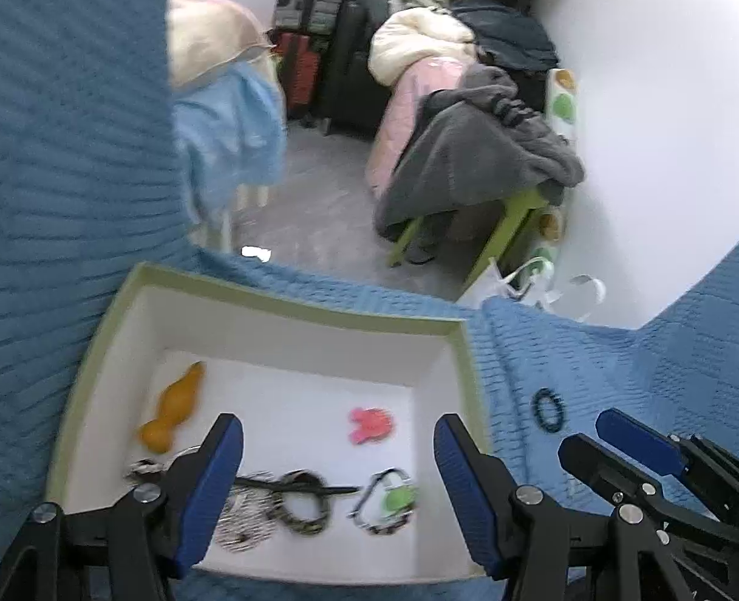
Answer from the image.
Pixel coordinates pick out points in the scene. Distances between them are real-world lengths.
Going straight from the point at [524, 340] to the point at [235, 491] covers 15 inches.
In camera coordinates, the point at [395, 338] has a depth of 11 inches.
From where the picture was taken, the point at [524, 340] is about 18 inches away.
